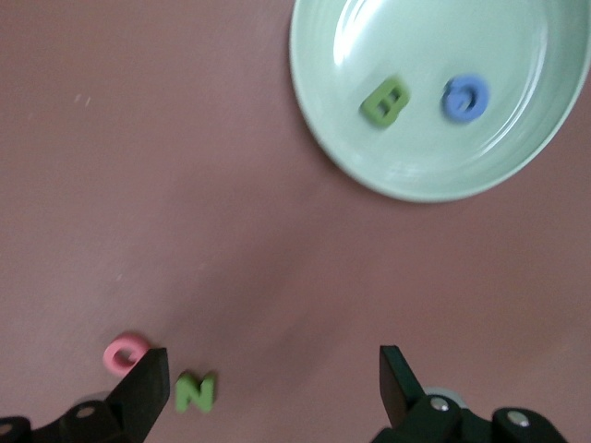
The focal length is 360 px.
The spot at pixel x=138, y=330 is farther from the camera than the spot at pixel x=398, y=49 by 40 mm.
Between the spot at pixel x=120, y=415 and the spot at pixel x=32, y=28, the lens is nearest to the spot at pixel x=120, y=415.
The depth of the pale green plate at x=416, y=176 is 256 mm.
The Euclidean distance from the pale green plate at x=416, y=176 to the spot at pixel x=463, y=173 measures 35 mm.
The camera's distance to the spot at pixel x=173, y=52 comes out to 240 mm.
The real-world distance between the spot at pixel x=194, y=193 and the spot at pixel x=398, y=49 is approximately 177 mm.
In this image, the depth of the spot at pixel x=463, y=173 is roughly 258 mm.
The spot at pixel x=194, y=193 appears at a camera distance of 264 mm.
